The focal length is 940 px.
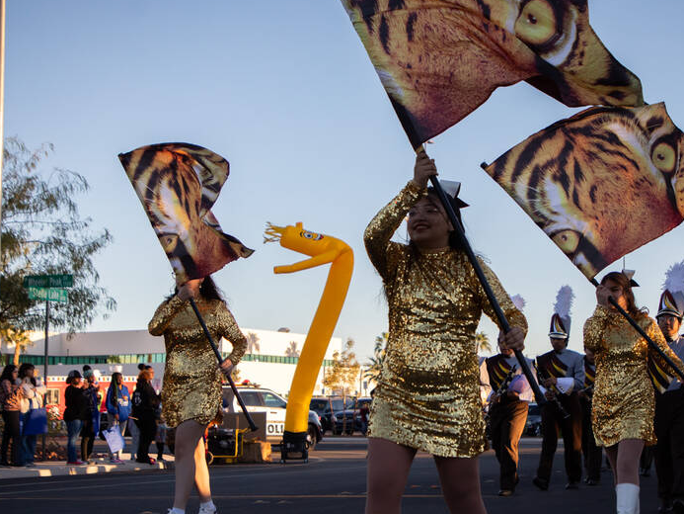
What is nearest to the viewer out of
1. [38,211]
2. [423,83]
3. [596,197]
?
[423,83]

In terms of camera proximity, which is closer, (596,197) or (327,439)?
(596,197)

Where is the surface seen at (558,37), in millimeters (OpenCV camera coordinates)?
(1171, -1189, 5072)

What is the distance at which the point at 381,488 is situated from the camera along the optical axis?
405 cm

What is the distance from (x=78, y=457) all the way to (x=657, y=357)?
14156 mm

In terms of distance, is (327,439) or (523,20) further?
(327,439)

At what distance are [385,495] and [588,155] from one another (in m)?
4.19

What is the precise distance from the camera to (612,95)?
5.18 m

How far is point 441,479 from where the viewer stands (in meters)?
4.22

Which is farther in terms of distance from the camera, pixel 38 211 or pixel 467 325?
pixel 38 211

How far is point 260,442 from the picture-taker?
20262mm

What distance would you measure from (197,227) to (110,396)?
41.2ft

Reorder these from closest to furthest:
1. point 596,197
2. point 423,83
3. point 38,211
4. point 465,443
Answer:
point 465,443
point 423,83
point 596,197
point 38,211

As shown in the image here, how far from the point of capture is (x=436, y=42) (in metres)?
5.00

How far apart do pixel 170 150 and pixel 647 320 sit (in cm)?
470

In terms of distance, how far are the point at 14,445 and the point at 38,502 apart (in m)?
7.67

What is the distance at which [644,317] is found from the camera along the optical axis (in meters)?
7.11

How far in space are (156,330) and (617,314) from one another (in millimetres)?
3655

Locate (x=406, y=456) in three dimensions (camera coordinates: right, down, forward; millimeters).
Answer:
(283, 879, 4100)

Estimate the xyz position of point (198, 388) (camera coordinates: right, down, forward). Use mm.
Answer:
(-1107, 1027, 7362)

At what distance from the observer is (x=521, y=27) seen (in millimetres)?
5068

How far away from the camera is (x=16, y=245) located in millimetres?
25934

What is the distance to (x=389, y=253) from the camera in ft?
14.2
